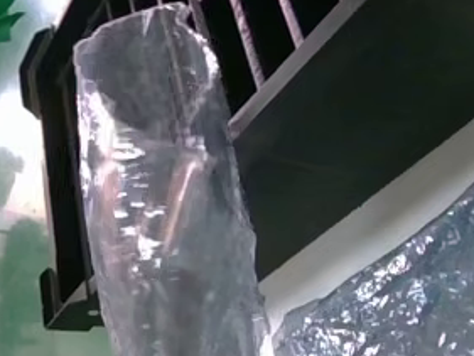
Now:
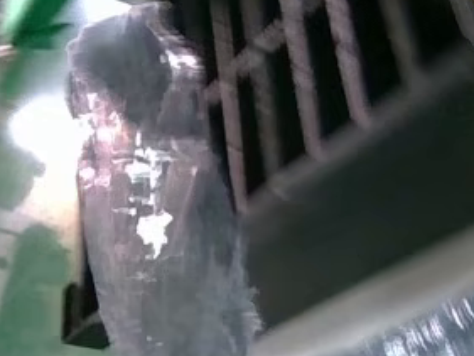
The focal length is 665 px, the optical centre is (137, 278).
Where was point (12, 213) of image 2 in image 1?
out of view
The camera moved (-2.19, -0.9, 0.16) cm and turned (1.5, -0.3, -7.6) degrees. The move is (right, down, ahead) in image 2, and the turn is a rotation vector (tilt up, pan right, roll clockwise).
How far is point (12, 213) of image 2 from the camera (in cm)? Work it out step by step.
Match in image 1: out of view, so can't triangulate
Depth by eye: about 444.0 cm
